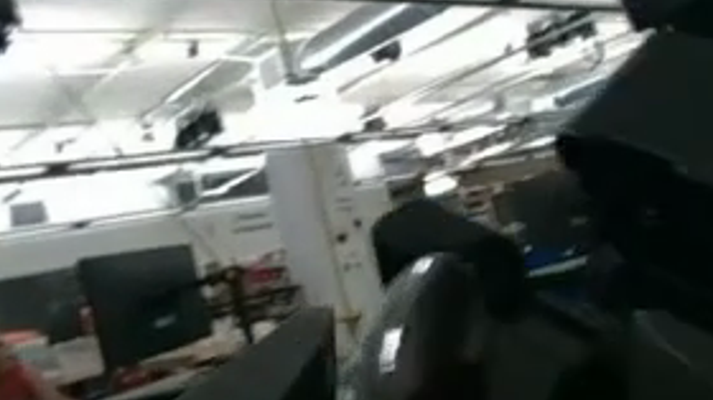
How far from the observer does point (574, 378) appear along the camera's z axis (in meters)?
0.170

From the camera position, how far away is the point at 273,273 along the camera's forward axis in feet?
18.312

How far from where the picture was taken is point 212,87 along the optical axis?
5.706 m

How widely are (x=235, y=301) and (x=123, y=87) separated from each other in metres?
2.526

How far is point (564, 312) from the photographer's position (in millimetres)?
185

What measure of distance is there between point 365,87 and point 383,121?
0.260 meters

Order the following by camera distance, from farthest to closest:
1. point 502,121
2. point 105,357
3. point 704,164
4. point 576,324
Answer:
point 502,121, point 105,357, point 576,324, point 704,164

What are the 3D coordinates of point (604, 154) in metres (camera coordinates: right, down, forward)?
(0.049, -0.009, 0.160)

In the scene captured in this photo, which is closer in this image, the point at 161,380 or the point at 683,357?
the point at 683,357

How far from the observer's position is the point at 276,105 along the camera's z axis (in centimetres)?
574.4

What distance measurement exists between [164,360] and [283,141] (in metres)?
2.610

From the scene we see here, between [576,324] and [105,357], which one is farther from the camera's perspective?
[105,357]

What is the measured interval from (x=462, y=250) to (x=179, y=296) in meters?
3.269

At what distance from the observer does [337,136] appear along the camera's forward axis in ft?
18.821

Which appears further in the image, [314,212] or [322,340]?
[314,212]

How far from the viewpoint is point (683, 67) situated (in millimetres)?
158

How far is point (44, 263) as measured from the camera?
5.051m

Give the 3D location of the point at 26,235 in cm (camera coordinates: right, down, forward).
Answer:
(-196.6, 21.3, 506.7)

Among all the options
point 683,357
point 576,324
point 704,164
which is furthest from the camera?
point 576,324

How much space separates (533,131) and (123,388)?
129.98 inches

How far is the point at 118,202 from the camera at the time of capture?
5.423 metres

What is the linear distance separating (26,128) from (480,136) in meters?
2.929

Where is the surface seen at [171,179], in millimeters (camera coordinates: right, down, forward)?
(-1220, -136, 5593)
